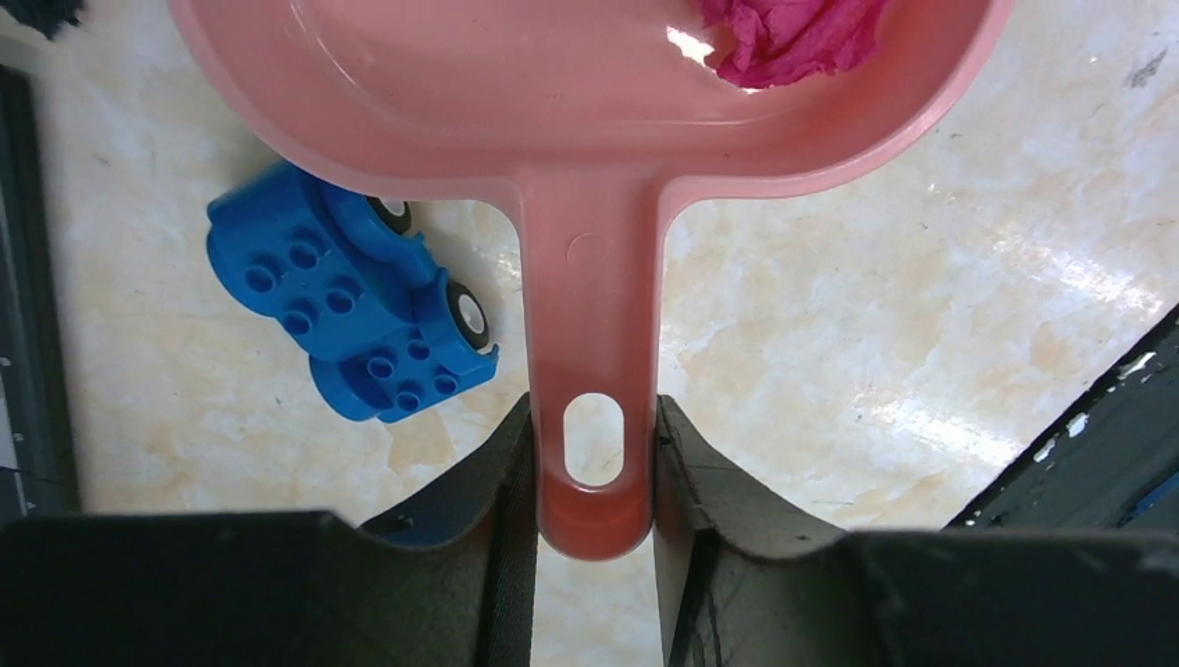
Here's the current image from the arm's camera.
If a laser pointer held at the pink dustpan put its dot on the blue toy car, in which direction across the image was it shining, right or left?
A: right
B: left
B
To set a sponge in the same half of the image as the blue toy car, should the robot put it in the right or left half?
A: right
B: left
B
